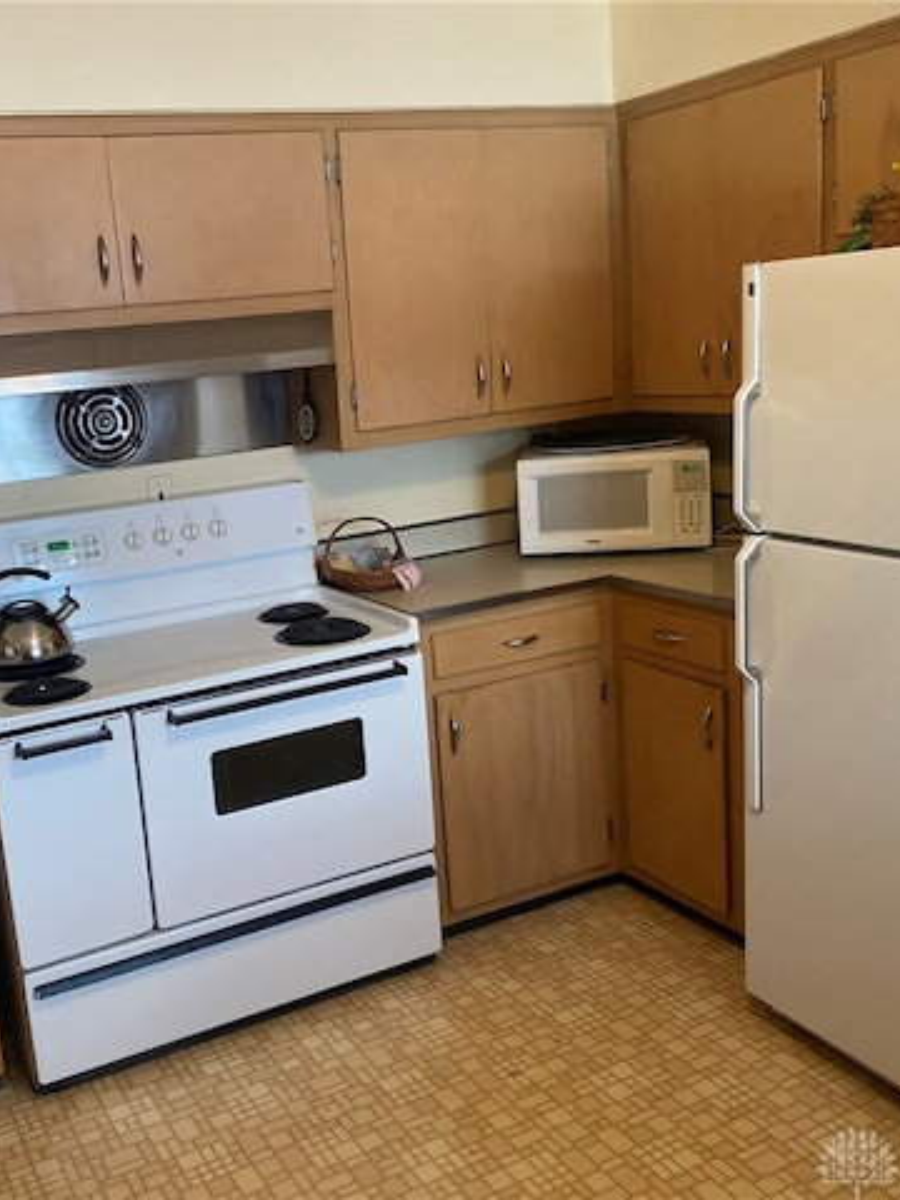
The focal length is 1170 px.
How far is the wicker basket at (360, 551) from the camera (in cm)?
320.8
